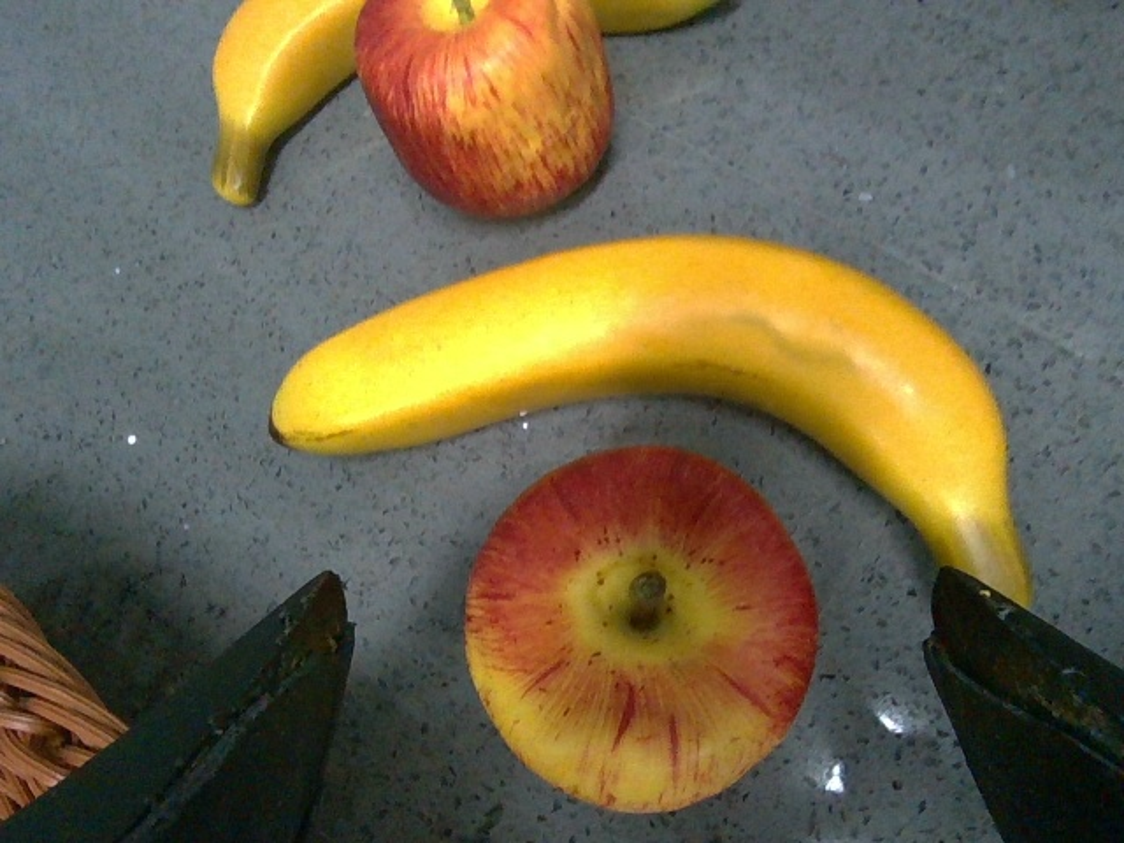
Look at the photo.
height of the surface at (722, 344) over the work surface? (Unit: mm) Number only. 35
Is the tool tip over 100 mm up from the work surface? No.
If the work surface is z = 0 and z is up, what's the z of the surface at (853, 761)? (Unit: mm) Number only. 0
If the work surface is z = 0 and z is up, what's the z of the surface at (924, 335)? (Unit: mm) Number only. 34
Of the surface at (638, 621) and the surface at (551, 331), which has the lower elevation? surface at (551, 331)
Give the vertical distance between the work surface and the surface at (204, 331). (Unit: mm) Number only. 0
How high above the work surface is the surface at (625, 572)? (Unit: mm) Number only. 67
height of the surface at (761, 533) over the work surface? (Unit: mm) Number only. 64
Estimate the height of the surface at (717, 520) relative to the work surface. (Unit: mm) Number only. 66
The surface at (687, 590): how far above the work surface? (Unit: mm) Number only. 67
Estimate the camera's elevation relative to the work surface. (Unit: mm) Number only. 183
